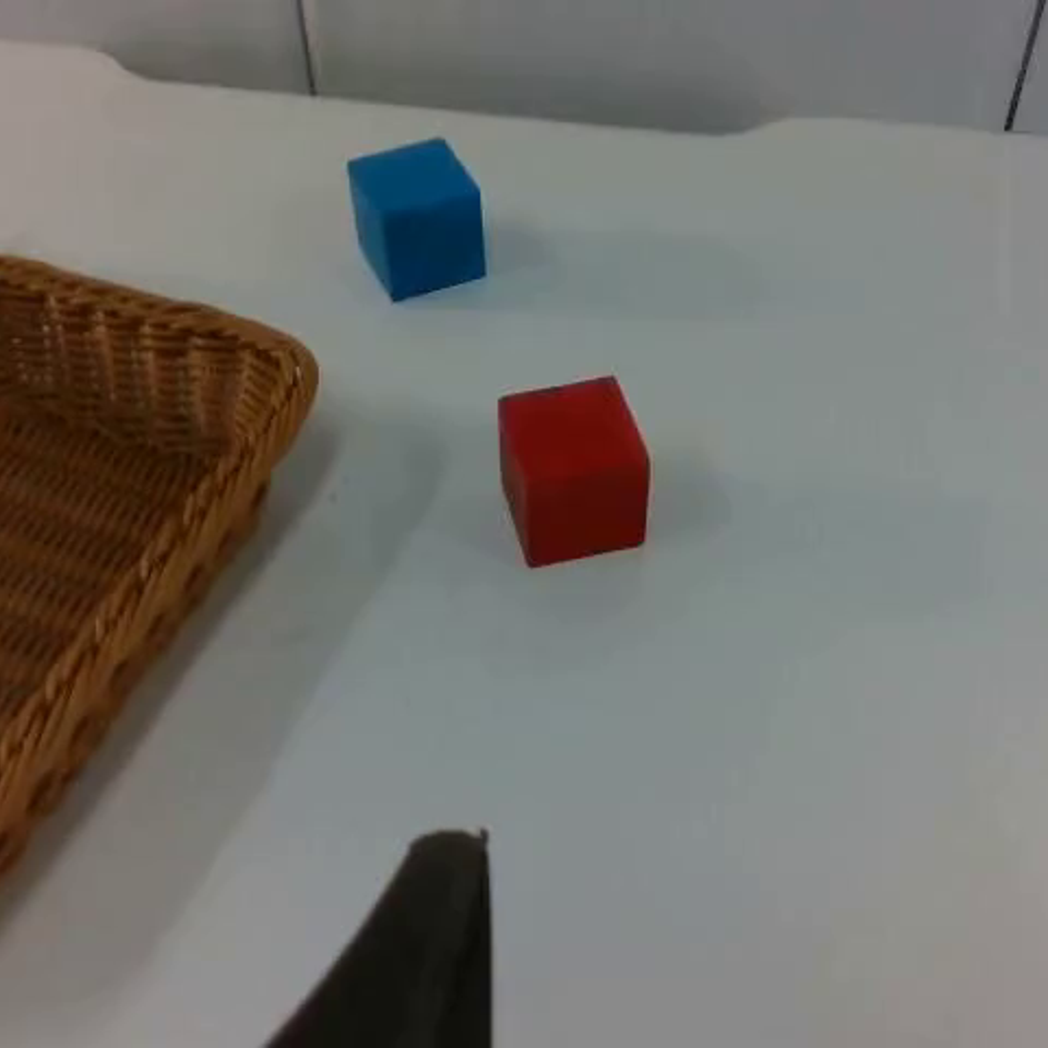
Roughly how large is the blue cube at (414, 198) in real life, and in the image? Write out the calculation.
Physical span ≈ 6.8 cm
Opposite edges: (401, 147), (437, 289)
Span in pixels = √((437 − 401)² + (289 − 147)²) = 146 px
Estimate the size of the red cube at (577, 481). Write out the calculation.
Physical span ≈ 6.6 cm
Opposite edges: (559, 387), (592, 552)
Span in pixels = √((592 − 559)² + (552 − 387)²) = 168 px
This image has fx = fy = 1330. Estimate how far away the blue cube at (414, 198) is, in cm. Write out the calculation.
Distance from the camera = focal length × physical span ÷ span in pixels = 1330 × 6.8 ÷ 146 = 61.9 cm
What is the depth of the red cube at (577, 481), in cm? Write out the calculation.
Distance from the camera = focal length × physical span ÷ span in pixels = 1330 × 6.6 ÷ 168 = 52.2 cm
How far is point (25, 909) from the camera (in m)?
0.429
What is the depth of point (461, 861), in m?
0.108
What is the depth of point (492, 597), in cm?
51.4
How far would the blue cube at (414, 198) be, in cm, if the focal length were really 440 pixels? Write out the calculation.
Distance from the camera = focal length × physical span ÷ span in pixels = 440 × 6.8 ÷ 146 = 20.5 cm
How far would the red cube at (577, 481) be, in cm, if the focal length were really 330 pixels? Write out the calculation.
Distance from the camera = focal length × physical span ÷ span in pixels = 330 × 6.6 ÷ 168 = 13.0 cm
